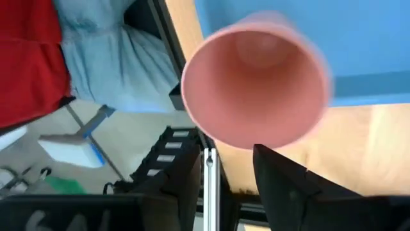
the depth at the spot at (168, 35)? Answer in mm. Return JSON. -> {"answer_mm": 230}
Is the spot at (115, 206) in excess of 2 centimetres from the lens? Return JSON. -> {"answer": true}
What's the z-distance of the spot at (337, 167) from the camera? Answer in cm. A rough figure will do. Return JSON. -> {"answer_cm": 28}
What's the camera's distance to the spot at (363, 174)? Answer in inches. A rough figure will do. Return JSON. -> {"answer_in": 11}
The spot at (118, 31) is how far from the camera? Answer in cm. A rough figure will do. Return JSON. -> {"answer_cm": 45}
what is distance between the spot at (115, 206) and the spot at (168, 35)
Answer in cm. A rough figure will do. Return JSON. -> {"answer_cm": 22}
